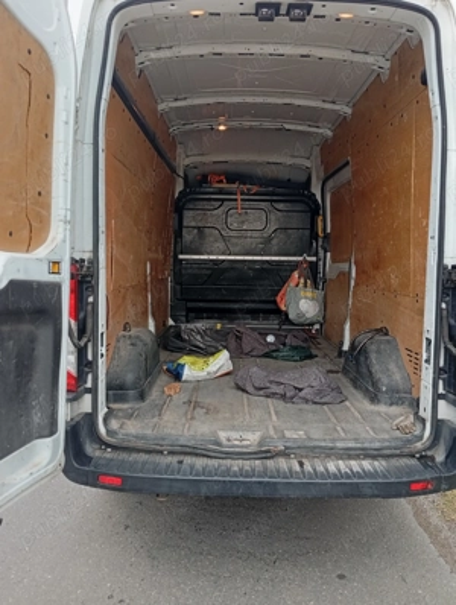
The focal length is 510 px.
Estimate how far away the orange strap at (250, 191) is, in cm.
564.0
